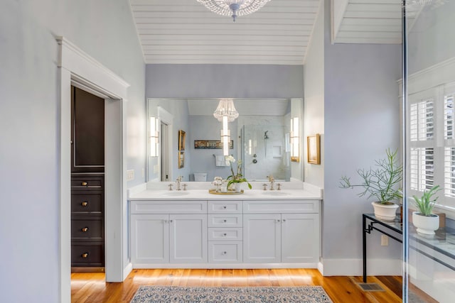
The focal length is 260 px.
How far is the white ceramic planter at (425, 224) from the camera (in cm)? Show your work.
Edge pixels: (412, 223), (439, 223)
True size ≈ 13.1 cm
Size in the image = 439 - 412 = 27 px
Depth = focal length * true size / size in the image = 260 * 13.1 / 27 = 126.1 cm
